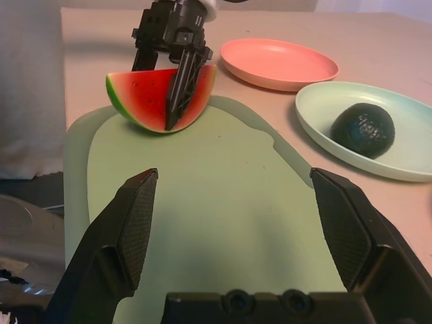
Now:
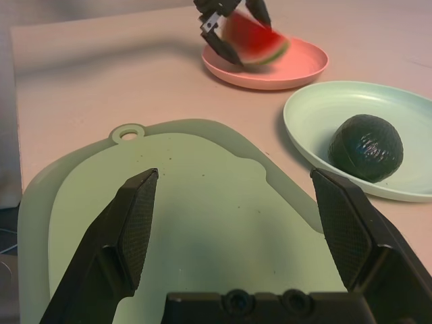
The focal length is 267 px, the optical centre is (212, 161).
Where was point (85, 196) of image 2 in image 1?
[120, 137]
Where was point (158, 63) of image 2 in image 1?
hidden
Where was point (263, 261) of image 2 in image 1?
[264, 200]
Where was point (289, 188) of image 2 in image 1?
[293, 155]
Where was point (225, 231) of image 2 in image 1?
[235, 176]
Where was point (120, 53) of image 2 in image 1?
hidden
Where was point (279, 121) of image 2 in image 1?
[290, 108]
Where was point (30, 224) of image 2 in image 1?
[74, 149]
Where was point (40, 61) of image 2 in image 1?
[85, 40]
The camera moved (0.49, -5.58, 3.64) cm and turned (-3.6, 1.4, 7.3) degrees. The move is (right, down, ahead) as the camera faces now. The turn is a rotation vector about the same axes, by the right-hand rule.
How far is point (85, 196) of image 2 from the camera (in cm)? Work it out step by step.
Same point in image 1: (120, 137)
Lens distortion: small
Without the rotation = (120, 137) rotated by (3.6, -1.4, -7.3) degrees = (109, 132)
Disparity in y = 132 - 196 = -64 px
Pixels from centre = 132 - 161 = -29 px
Depth = (focal length * move down - pixels from centre * move ahead) / disparity = (267 * (-5.58) - (-29) * 3.64) / (-64) = (-1489.86 - (-105.56)) / (-64) = -1384.3 / (-64) = 21.6 cm
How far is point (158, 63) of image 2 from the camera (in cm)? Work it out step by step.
Same point in image 1: hidden, so can't triangulate
Estimated depth ~ 41.8 cm
